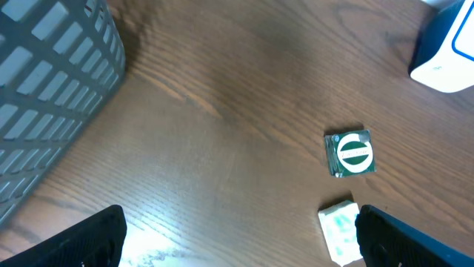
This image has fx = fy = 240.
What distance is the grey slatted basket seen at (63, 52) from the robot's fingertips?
From the fingertips, the distance to the grey slatted basket comes to 18 cm.

